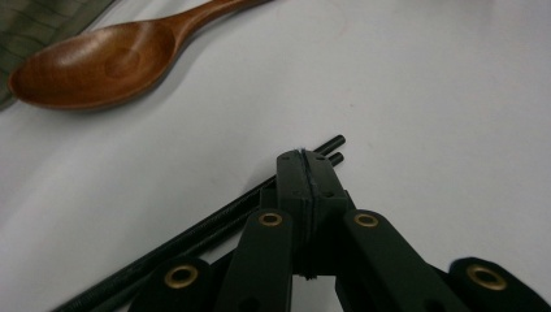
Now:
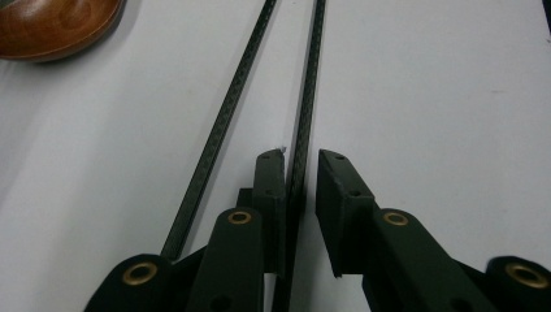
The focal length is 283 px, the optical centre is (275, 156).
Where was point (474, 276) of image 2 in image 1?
on the gripper
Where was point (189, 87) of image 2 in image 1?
[214, 173]
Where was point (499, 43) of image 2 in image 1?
out of view
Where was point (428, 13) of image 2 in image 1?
[496, 152]
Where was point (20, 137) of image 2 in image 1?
[19, 183]
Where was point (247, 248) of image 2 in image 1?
on the gripper
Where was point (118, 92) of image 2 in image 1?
[138, 159]
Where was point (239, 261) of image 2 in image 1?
on the gripper
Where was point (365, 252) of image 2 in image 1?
on the gripper
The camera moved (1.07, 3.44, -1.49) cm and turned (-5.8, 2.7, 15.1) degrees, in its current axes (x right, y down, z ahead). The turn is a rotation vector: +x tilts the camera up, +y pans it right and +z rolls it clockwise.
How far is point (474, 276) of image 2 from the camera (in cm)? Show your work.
Same point in image 1: it moves with the camera, so can't triangulate
Depth by eye ≈ 5.8 cm
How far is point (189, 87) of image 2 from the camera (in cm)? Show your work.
Same point in image 1: (214, 173)
Lens distortion: small
With the camera's turn undone = (214, 173) rotated by (5.8, -2.7, -15.1) degrees = (203, 162)
Shift in y = 162 - 87 = 75 px
Pixels from centre = 162 - 156 = 6 px
Depth = (focal length × move down - pixels from centre × move ahead) / shift = (283 × 3.44 - 6 × (-1.49)) / 75 = (973.52 - (-8.94)) / 75 = 982.46 / 75 = 13.1 cm
